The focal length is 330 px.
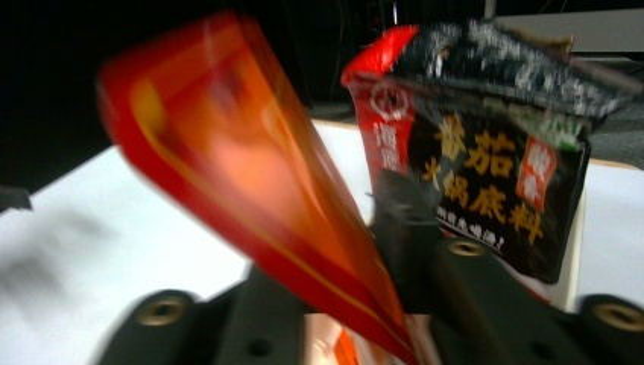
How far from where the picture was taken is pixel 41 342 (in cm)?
33.0

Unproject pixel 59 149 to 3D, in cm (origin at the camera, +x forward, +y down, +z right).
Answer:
(106.6, -10.5, -85.1)

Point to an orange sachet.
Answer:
[251, 189]

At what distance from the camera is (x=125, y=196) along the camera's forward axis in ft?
1.655

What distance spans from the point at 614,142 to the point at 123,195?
5.209ft

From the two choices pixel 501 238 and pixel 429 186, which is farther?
pixel 429 186

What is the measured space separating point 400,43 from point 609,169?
300mm

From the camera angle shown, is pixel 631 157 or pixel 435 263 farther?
pixel 631 157

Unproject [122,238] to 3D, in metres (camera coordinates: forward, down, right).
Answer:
(0.431, 0.074, -0.261)

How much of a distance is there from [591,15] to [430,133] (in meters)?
1.498

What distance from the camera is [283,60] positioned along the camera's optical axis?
1564 mm

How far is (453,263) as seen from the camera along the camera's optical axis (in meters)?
0.068

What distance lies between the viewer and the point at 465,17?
6.078ft

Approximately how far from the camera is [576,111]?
112 mm

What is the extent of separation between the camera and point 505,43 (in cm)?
13.9

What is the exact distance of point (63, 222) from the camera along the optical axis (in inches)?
19.23

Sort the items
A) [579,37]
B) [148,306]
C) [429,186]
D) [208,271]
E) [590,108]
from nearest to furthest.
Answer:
[148,306]
[590,108]
[429,186]
[208,271]
[579,37]

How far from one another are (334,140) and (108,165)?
425mm
